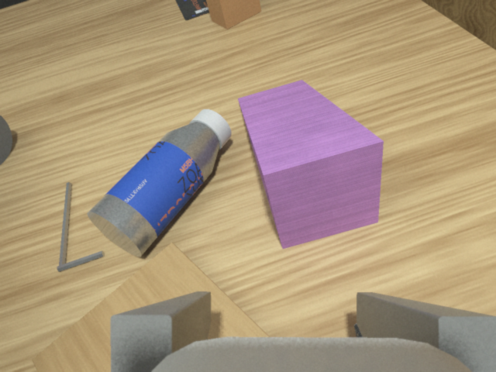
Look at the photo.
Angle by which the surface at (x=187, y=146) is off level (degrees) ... 35
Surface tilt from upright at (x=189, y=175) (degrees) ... 17
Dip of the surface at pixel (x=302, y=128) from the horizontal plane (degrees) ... 22
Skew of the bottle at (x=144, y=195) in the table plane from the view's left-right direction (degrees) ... 57
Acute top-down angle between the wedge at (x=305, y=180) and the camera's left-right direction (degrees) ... 79
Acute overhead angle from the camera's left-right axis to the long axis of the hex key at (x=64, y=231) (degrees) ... 75
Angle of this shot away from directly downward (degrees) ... 43
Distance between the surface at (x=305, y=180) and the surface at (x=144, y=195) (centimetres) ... 10
